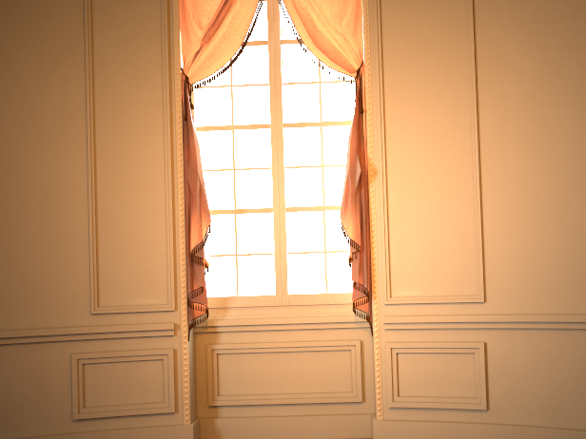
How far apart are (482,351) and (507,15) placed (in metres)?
2.21

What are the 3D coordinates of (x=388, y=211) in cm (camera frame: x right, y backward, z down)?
(66, -584, -6)

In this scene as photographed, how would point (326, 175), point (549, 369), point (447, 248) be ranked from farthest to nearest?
point (326, 175) > point (447, 248) > point (549, 369)

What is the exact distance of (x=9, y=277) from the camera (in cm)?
566

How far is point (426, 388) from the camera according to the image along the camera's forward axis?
5669mm

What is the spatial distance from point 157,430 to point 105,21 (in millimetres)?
2880

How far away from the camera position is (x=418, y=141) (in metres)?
5.79

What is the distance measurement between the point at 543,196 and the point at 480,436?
162 centimetres

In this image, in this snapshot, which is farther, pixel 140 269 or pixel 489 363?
pixel 140 269

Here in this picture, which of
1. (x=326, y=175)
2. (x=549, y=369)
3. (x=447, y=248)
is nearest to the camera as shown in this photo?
(x=549, y=369)

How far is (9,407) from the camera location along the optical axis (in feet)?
18.3

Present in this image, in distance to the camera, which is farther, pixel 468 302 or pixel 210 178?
pixel 210 178

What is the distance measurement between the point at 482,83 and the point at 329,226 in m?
1.49

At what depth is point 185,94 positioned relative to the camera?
606 centimetres

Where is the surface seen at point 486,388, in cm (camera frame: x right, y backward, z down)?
(128, -547, 111)

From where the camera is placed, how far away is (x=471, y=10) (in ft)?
18.5

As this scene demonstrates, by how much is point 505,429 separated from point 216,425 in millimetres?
2071

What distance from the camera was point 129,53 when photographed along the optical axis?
6.03m

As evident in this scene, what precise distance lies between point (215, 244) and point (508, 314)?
7.14 feet

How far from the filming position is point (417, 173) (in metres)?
5.78

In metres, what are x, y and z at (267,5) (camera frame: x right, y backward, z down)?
(-0.18, -6.30, -1.58)

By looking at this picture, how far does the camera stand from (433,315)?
564cm
